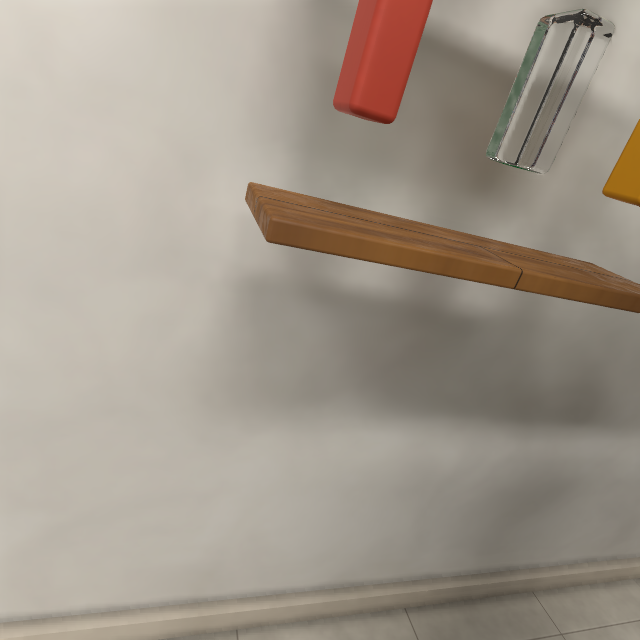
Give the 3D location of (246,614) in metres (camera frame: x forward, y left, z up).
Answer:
(1.317, 0.221, -0.886)

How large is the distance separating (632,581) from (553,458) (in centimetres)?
109.2

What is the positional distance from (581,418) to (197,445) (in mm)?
1161

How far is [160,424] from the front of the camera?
969 millimetres

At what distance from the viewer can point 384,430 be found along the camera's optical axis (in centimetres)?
116.5

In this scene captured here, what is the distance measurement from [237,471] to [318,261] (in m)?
0.57

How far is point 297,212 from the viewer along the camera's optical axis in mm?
522

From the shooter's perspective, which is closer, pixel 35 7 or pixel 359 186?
pixel 35 7

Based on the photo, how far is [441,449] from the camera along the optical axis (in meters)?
1.26

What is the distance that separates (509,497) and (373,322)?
3.021 feet

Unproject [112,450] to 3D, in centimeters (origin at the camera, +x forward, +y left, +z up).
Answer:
(96.7, 45.8, -28.8)

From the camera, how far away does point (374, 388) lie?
1086 millimetres

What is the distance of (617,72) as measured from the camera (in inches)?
34.20

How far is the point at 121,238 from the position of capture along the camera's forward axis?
767mm

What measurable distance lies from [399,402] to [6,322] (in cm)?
86.7

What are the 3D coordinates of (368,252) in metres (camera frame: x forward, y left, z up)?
(0.514, -0.057, 0.079)

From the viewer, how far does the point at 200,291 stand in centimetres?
85.1

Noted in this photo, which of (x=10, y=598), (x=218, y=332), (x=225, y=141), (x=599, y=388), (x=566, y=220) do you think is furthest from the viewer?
(x=599, y=388)

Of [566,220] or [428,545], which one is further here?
[428,545]

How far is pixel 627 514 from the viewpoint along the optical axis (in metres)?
1.76

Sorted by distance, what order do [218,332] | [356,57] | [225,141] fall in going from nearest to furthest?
[356,57] < [225,141] < [218,332]

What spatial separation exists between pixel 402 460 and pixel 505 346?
0.42 m

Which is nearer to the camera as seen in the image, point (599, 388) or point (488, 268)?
point (488, 268)
